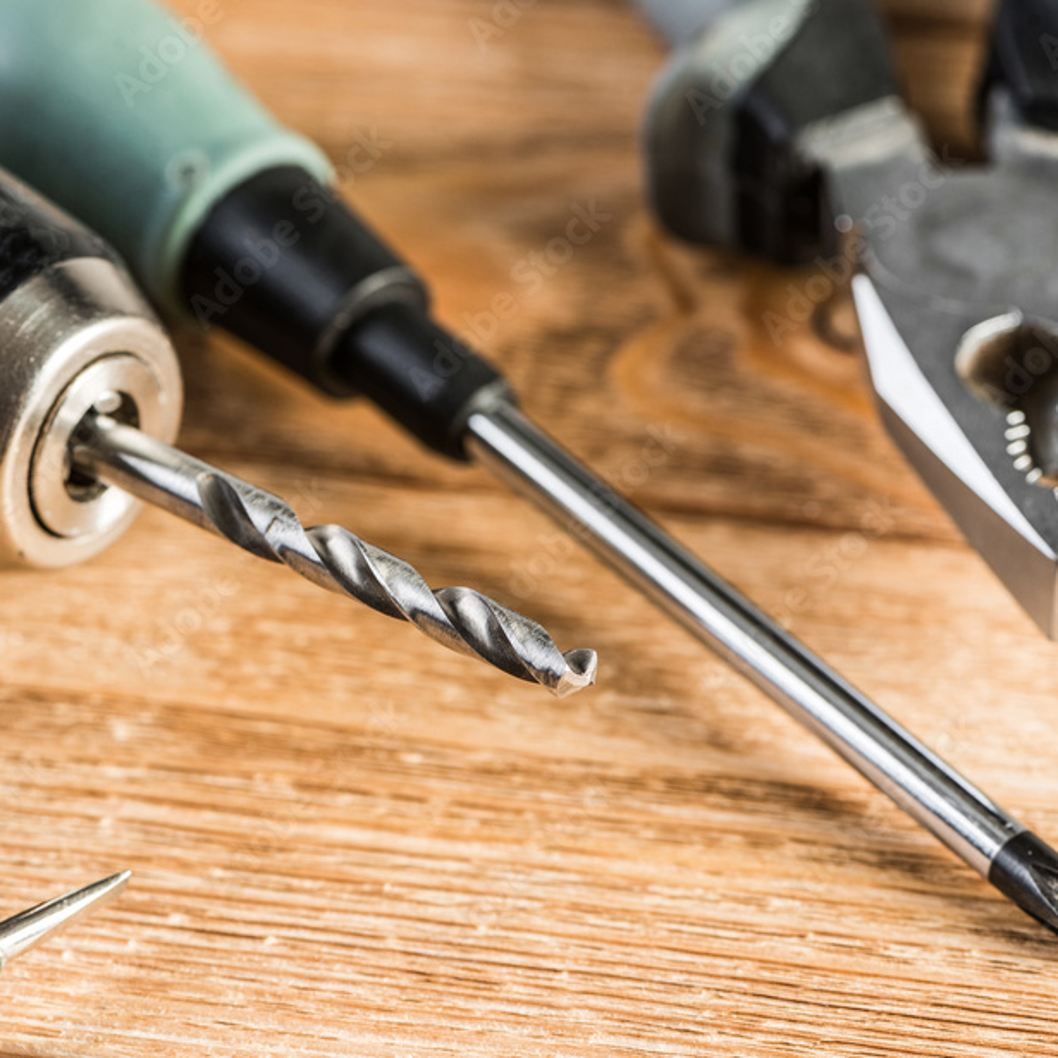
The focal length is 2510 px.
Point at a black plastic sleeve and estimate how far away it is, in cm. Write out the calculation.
Location: (329, 305)
Edge pixels: (212, 212), (467, 408)
Span in the image = √((467 - 212)² + (408 - 212)²) = 322 px
Real span ≈ 3.5 cm
Distance from the camera = focal length · real span / span in the image = 2510 · 3.5 / 322 = 27.3 cm
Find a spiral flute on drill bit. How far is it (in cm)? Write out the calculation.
Location: (326, 554)
Edge pixels: (78, 436), (589, 683)
Span in the image = √((589 - 78)² + (683 - 436)²) = 568 px
Real span ≈ 5.2 cm
Distance from the camera = focal length · real span / span in the image = 2510 · 5.2 / 568 = 23.0 cm
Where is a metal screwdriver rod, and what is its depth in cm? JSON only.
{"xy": [793, 676], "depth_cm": 24.5}
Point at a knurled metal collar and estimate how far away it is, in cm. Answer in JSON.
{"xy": [38, 417], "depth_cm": 23.4}
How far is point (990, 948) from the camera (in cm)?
23.5
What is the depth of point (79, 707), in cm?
25.7
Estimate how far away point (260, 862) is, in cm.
24.4
